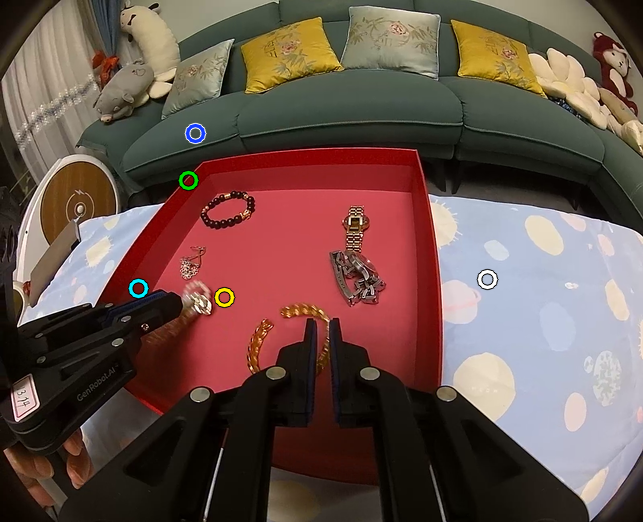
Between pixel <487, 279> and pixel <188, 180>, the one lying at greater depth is pixel <188, 180>.
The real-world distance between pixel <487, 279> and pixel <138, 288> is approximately 0.30 metres.
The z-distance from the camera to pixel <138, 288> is 0.18 metres.
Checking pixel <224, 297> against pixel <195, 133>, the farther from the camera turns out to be pixel <195, 133>.
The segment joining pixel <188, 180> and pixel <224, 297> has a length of 0.15 metres.
